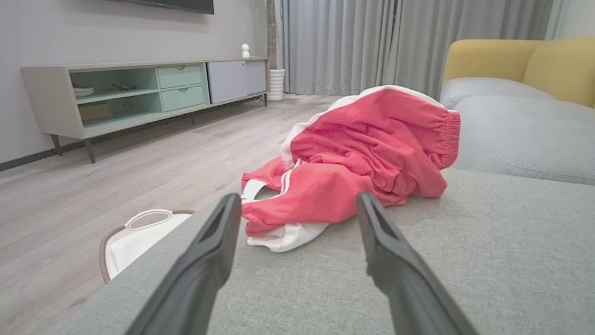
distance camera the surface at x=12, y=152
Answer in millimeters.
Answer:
The depth is 1509 mm.
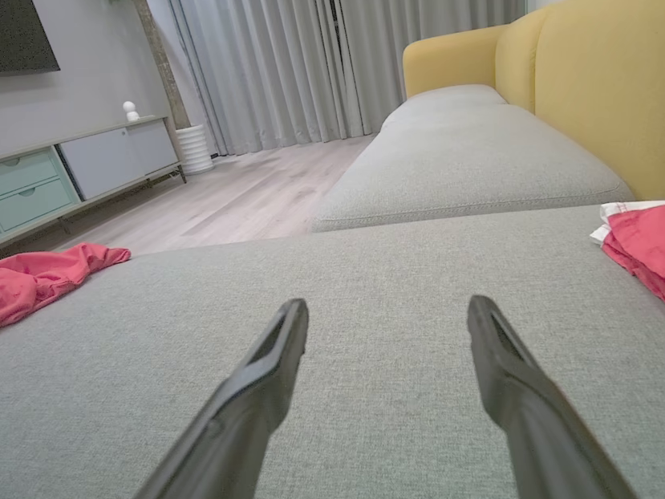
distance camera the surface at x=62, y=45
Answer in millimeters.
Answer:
The depth is 2767 mm.
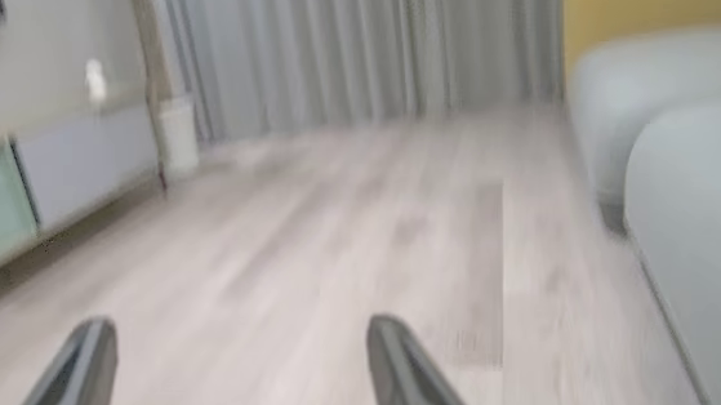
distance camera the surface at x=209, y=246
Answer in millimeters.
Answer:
The depth is 2097 mm.
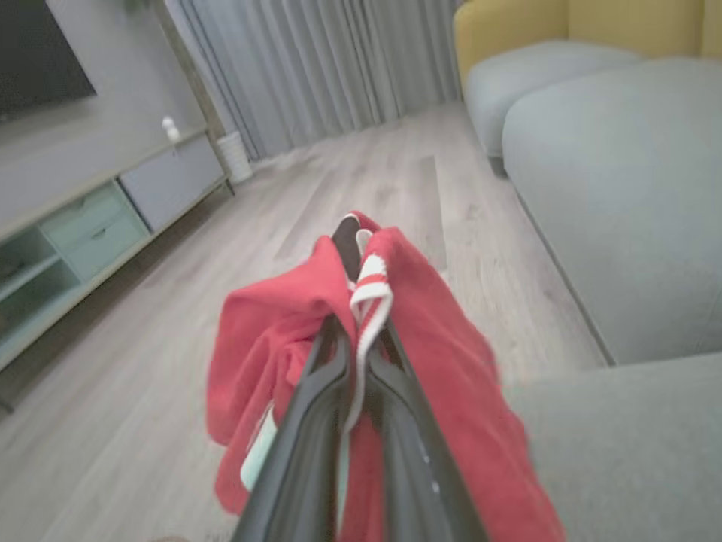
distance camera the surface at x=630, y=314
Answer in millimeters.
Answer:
The depth is 497 mm.
